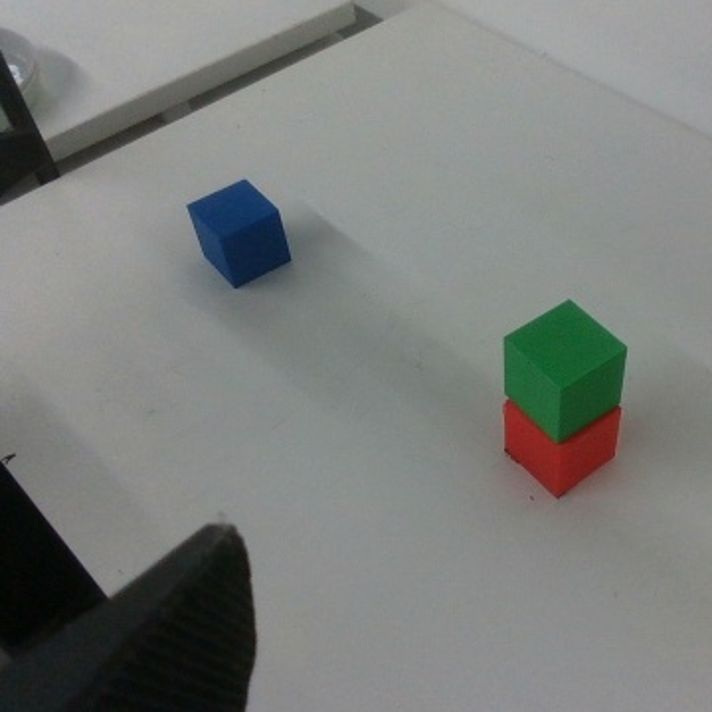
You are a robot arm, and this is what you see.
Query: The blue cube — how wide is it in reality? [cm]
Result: The true width of the blue cube is 6.6 cm.
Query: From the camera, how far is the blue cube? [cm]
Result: From where the picture was taken, the blue cube is about 65.0 cm away.
